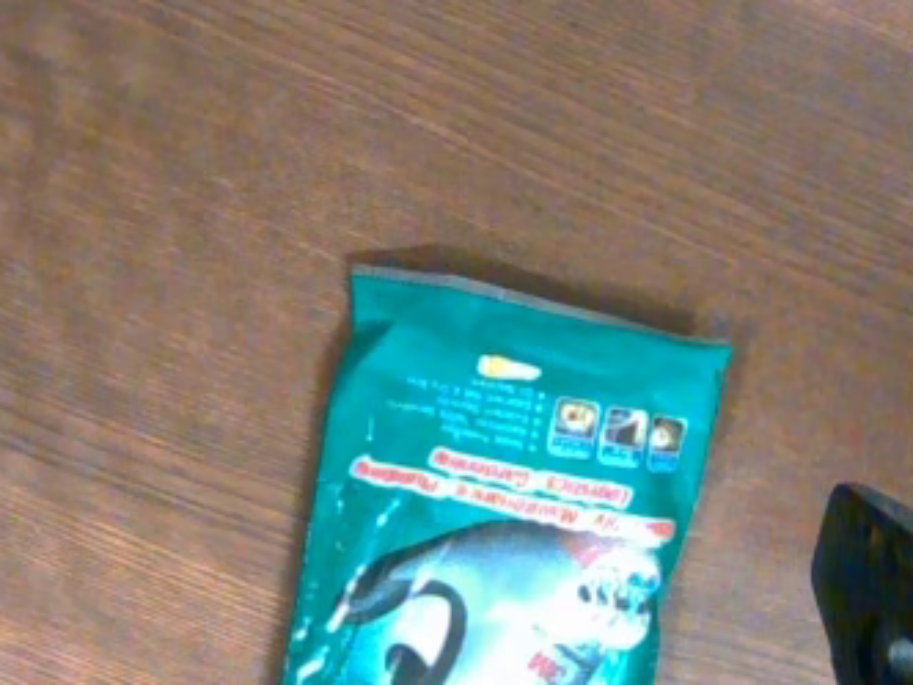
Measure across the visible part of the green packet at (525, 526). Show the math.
True size ≈ 12.9 cm
Edges: (316, 488), (676, 554)
Size in the image = √((676 - 316)² + (554 - 488)²) = 366 px
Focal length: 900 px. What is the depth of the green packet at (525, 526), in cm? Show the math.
Depth = focal length · true size / size in the image = 900 · 12.9 / 366 = 31.7 cm
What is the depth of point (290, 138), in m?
0.34
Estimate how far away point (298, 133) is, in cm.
34.2
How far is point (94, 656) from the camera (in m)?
0.32
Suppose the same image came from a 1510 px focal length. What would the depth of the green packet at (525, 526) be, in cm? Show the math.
Depth = focal length · true size / size in the image = 1510 · 12.9 / 366 = 53.2 cm
